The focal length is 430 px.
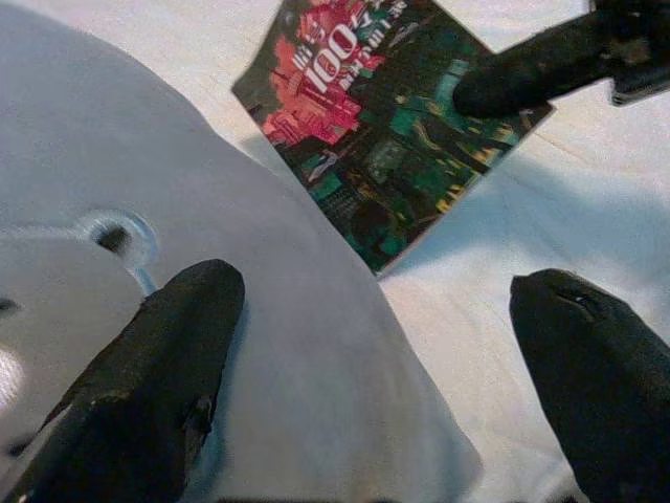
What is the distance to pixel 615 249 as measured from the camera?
313 millimetres

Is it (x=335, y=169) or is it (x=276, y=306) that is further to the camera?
(x=335, y=169)

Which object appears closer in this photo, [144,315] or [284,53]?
[144,315]

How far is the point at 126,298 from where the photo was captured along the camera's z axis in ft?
0.308

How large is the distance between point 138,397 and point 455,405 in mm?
226

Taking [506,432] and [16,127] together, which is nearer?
[16,127]

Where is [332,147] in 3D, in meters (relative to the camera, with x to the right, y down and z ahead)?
(-0.007, -0.073, 0.293)

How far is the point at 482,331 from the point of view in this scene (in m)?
0.272

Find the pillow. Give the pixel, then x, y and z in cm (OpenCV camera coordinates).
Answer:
(304, 335), at (-1.2, 2.5, 12.9)

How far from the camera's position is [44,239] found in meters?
0.093

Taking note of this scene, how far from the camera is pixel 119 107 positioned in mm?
174

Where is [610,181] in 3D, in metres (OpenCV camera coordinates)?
(0.216, -0.058, 0.341)

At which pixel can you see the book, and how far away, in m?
(387, 114), 0.265 m

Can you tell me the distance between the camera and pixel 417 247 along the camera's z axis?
30.1 cm

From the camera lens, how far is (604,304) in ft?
0.253

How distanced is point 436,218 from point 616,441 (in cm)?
19.6

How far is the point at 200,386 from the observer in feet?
0.250

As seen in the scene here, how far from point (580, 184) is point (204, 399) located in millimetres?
347

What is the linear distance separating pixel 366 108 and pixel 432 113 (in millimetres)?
47
